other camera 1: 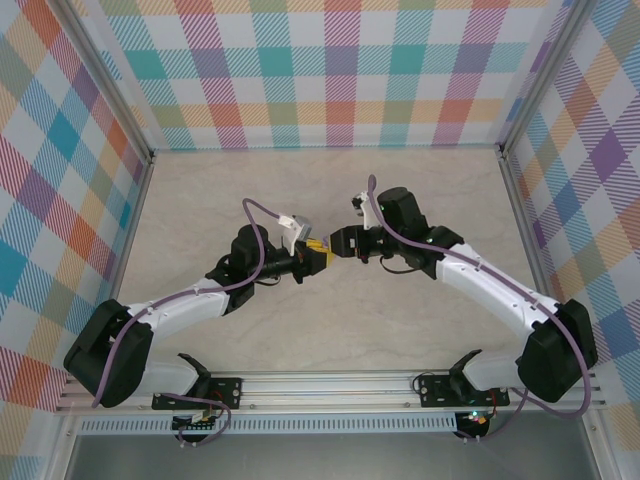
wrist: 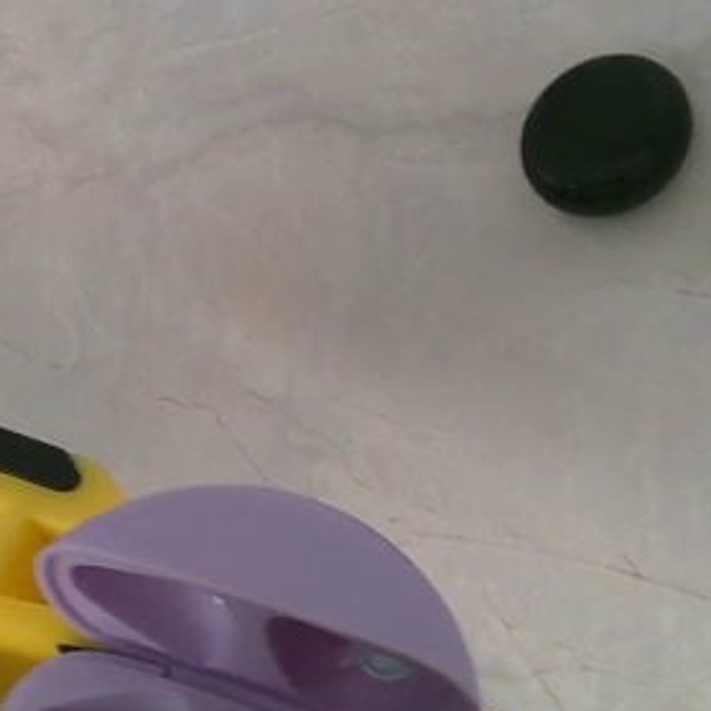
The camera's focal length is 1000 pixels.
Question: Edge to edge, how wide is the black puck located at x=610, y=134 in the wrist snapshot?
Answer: 47 mm

